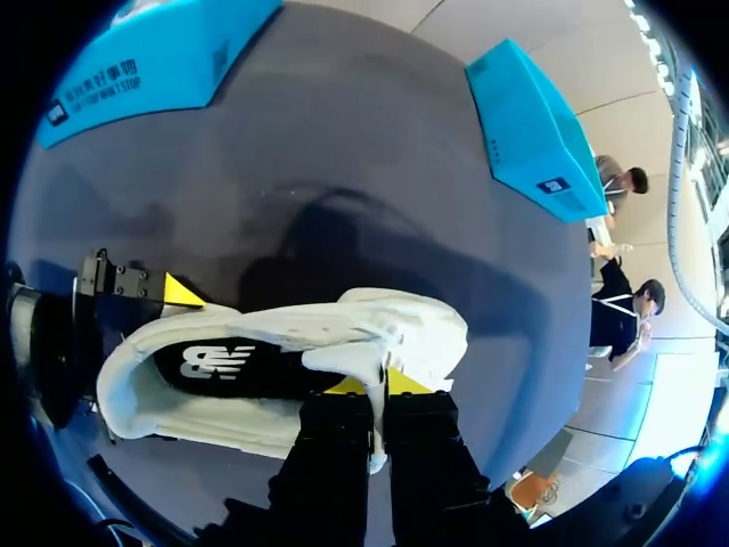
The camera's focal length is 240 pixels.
Checking the white tongue seen at column 363, row 362 against the dark insole seen at column 246, row 367, the farther from the camera turns out to be the dark insole.
Between the surface at column 463, row 367 and the surface at column 431, row 340, the one that lies farther from the camera is the surface at column 463, row 367.
In this image, the depth of the surface at column 402, row 380 is roughly 106 millimetres.
The actual distance between the dark insole seen at column 246, row 367 and the white tongue seen at column 363, row 362 is close to 92 millimetres.
